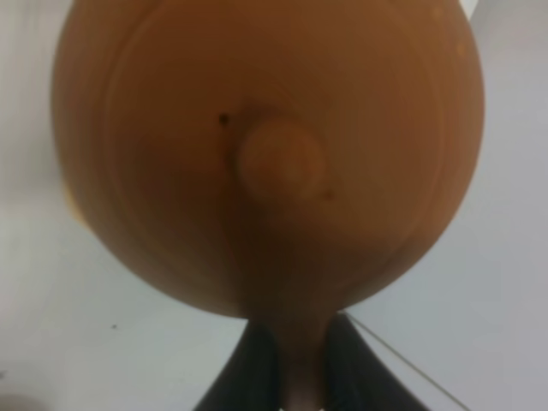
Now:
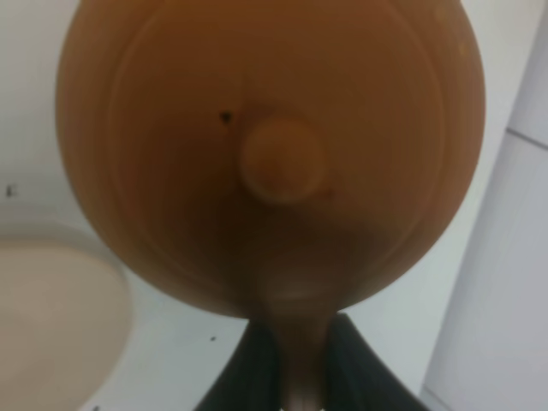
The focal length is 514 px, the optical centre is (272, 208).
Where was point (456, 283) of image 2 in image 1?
out of view
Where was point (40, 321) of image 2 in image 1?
out of view
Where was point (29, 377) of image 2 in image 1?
out of view
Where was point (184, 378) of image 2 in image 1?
out of view
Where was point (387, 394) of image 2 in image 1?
on the gripper
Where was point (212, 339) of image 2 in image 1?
out of view
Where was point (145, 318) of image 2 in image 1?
out of view
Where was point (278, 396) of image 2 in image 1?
on the gripper
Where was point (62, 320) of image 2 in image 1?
out of view
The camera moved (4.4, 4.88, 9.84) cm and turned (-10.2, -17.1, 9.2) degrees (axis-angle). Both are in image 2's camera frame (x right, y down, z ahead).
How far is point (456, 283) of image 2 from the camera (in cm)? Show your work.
Match in image 1: out of view, so can't triangulate
Estimated depth ≈ 55.2 cm
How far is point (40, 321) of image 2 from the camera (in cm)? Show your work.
Match in image 1: out of view, so can't triangulate
Estimated depth ≈ 20.4 cm
